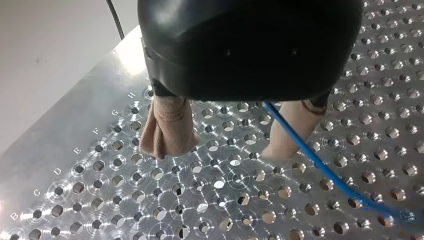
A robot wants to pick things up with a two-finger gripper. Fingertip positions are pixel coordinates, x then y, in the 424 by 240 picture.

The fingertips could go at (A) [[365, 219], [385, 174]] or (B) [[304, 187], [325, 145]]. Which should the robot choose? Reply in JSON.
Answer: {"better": "B", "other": "misses"}

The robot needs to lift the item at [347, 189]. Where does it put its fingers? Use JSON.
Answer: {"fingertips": [[301, 158], [359, 199]]}

